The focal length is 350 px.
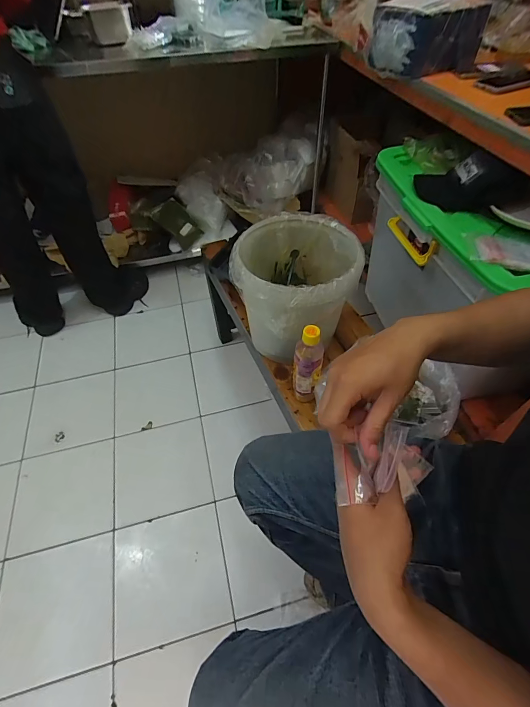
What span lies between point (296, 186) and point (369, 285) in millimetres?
745

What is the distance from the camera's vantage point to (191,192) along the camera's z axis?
5.899 ft

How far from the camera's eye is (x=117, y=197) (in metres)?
1.89

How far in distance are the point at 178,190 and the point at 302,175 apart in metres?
0.65

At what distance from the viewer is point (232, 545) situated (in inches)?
40.51

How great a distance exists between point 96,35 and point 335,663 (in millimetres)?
1890

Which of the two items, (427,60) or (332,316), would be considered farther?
(427,60)

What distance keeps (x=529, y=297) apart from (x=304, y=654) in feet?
1.73

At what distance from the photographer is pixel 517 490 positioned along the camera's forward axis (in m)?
0.47

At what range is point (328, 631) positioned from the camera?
45.8cm

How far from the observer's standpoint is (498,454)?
1.662 feet

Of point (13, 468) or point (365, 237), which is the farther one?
point (365, 237)

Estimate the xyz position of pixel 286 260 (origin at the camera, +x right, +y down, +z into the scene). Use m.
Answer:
(0.052, -0.224, 0.841)

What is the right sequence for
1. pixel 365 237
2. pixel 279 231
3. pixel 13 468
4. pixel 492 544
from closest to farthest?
pixel 492 544 < pixel 279 231 < pixel 13 468 < pixel 365 237

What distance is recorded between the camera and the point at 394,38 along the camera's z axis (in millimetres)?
839

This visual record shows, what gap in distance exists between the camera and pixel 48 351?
1499 millimetres

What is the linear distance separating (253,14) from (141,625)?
6.614 ft

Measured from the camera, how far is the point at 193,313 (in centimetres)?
171.7

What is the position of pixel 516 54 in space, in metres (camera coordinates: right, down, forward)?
(0.632, -0.751, 0.877)

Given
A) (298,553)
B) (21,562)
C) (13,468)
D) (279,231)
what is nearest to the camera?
(298,553)

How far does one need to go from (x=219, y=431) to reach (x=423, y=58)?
120.5cm

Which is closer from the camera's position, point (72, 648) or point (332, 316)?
point (332, 316)

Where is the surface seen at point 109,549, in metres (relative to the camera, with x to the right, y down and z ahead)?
(-0.457, 0.575, 1.026)
